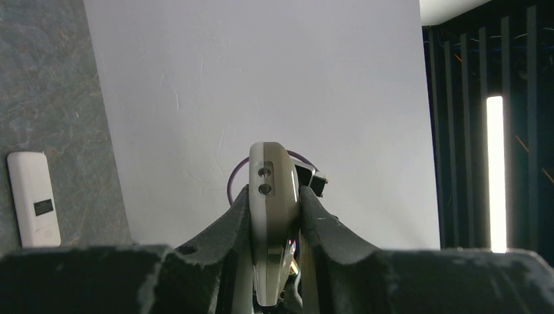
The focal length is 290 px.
Comparing the point at (365, 251) with the point at (467, 224), the object at greater depth is the point at (467, 224).
Looking at the point at (151, 212) and the point at (179, 268), what sits nearer the lens is the point at (179, 268).
From where the picture was taken, the point at (210, 55) is about 758 mm away.
The distance separating the point at (461, 84) and the point at (151, 212) is roughly 2326 mm.
In terms of distance to the camera, between the point at (236, 148) and the point at (461, 84) the larger belongs to the point at (461, 84).
The distance of the point at (179, 268) from the point at (210, 55) is about 787 mm.
The segment joining the point at (236, 148) and the point at (467, 224) has a length of 2215 mm.
